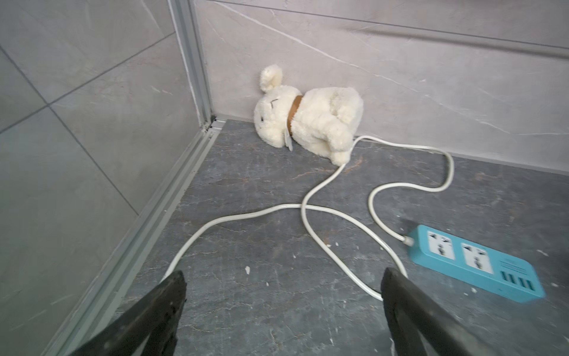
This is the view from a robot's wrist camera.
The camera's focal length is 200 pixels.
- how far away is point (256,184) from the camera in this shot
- around 389 mm
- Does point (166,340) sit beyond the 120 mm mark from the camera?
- no
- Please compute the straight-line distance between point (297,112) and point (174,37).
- around 294 mm
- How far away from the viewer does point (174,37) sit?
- around 412 mm
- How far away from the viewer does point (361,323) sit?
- around 255 mm
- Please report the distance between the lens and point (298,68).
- around 446 mm
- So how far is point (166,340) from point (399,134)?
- around 566 mm
